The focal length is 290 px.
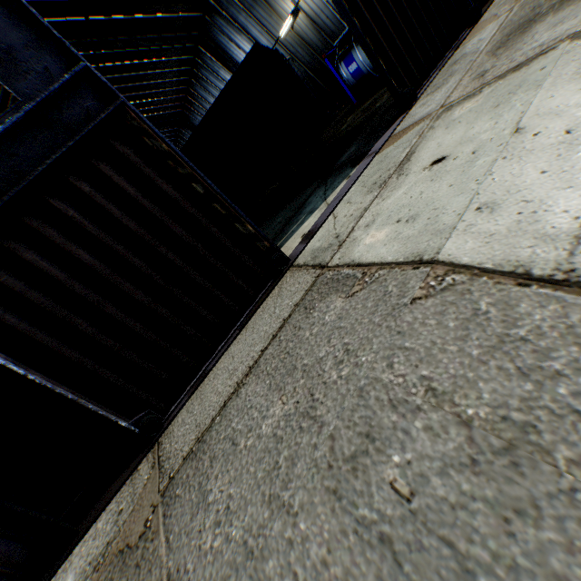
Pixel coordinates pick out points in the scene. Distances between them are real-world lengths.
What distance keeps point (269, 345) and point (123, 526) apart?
3.41 metres

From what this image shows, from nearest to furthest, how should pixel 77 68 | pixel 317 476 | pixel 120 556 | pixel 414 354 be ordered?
pixel 317 476, pixel 414 354, pixel 120 556, pixel 77 68

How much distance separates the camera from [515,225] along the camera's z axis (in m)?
3.01

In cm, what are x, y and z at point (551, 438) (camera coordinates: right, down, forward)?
(174, 99, 194)

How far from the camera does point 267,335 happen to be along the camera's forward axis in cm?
513

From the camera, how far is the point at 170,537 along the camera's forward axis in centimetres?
341

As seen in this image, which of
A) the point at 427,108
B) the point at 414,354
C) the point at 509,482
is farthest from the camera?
the point at 427,108

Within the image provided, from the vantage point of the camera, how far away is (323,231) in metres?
6.58

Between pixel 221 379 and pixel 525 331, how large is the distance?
4477 millimetres

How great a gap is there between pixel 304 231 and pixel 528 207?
512 cm

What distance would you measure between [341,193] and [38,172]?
6.00 meters

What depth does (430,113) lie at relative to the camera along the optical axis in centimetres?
662

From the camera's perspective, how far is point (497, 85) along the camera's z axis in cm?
507

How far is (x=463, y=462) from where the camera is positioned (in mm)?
2039

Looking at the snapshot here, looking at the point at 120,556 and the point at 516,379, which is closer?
the point at 516,379

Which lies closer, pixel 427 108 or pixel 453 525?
pixel 453 525

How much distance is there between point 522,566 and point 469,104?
6584 mm

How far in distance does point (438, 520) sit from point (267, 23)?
25.5 meters

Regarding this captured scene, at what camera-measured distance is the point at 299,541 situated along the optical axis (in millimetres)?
2336

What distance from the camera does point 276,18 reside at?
60.2ft

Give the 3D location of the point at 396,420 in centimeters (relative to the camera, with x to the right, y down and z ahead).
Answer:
(90, 111, 247)

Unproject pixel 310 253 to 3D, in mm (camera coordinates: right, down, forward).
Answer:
(439, -791, 6250)

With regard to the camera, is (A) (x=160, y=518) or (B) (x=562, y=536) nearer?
(B) (x=562, y=536)
